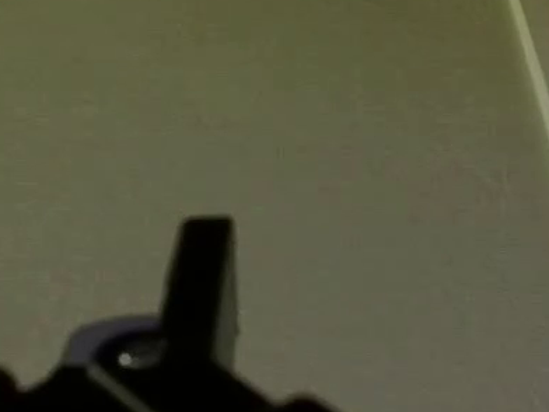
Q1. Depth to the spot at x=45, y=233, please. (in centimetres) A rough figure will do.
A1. 56 cm

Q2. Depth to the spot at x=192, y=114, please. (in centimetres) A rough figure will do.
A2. 69 cm

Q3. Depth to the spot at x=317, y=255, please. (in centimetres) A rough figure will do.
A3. 57 cm

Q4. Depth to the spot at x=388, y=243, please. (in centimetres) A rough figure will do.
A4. 59 cm

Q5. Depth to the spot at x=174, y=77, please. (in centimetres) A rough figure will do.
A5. 73 cm

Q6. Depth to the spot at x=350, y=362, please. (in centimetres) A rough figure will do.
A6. 50 cm

